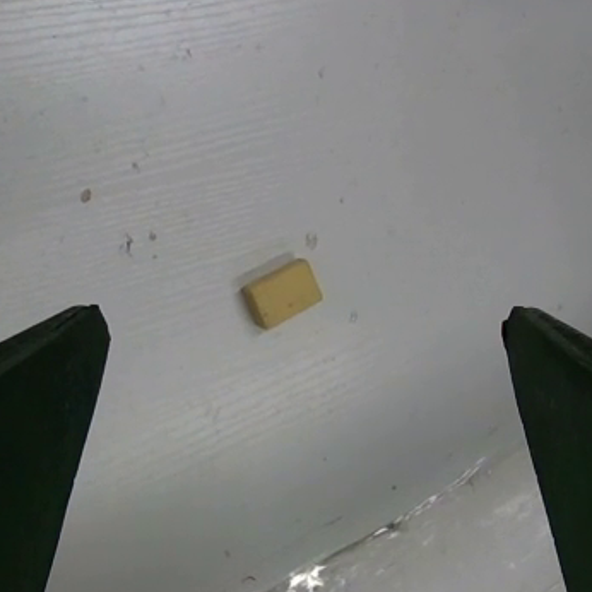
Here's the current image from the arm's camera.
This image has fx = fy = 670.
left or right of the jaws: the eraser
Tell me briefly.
Left, as far as I can tell.
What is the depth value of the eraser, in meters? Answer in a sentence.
Its depth is about 0.315 metres.
